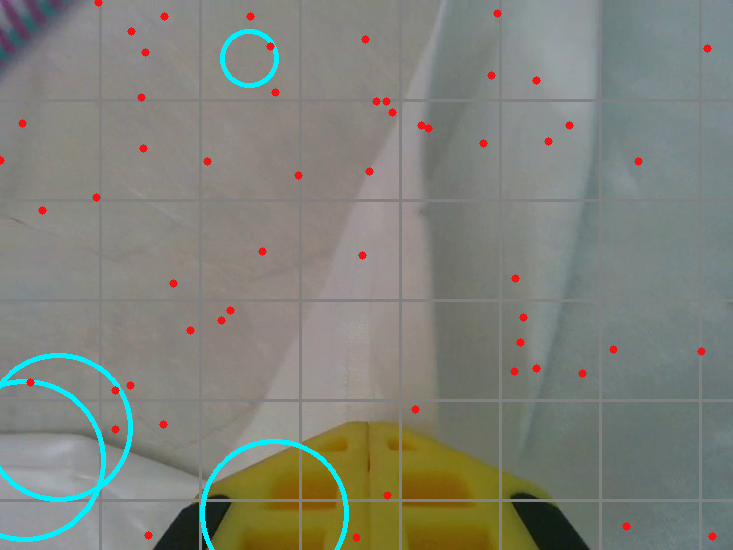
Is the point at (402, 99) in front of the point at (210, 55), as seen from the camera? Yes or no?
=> yes
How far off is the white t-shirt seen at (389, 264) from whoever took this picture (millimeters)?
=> 112 mm
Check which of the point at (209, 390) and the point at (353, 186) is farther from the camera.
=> the point at (209, 390)
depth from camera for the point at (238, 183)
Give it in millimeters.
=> 134 mm
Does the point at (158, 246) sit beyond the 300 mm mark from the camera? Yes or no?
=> no
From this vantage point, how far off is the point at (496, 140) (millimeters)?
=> 101 mm
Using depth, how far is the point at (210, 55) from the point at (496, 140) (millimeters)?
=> 91 mm
